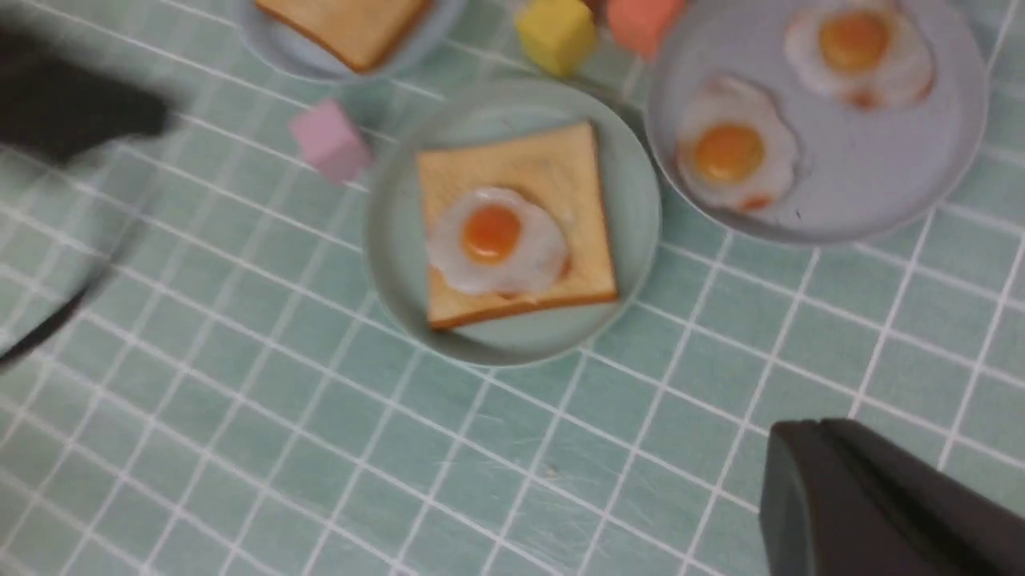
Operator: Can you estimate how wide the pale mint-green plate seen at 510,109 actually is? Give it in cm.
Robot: 18.6
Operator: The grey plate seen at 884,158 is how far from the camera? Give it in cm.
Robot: 42.1
